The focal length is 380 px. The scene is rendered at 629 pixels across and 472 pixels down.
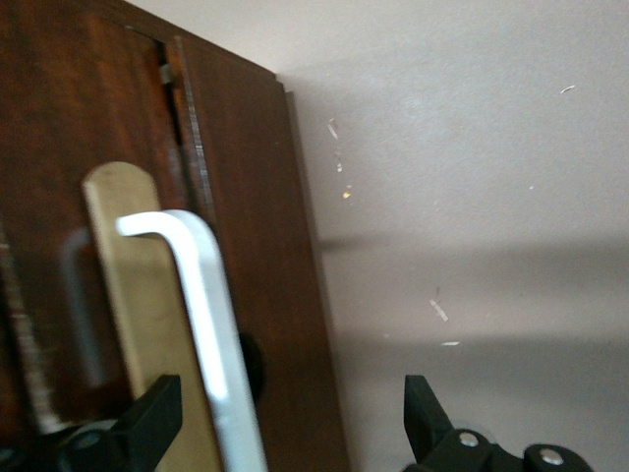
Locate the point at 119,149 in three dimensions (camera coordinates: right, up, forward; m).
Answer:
(-0.075, 0.034, 0.142)

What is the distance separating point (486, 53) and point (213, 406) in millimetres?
229

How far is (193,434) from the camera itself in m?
0.143

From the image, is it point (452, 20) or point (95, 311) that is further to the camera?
point (452, 20)

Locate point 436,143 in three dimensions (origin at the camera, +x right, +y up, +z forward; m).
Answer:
(0.074, 0.060, 0.236)

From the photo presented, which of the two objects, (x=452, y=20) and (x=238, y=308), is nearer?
(x=238, y=308)

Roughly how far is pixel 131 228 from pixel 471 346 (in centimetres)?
21.6

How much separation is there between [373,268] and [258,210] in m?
0.097

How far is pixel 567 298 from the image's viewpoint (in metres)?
0.222

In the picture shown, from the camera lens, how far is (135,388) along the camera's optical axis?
5.29 inches

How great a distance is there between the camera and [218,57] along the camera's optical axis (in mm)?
195

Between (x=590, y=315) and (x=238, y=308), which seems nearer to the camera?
(x=238, y=308)

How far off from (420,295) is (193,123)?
6.95 inches

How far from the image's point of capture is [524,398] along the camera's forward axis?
0.793 feet

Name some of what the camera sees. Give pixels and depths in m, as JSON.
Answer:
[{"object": "handle", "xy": [201, 296], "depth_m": 0.129}]

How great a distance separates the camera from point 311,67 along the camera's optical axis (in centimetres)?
25.9

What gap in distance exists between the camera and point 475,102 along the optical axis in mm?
224

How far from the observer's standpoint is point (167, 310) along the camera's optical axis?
14.8cm
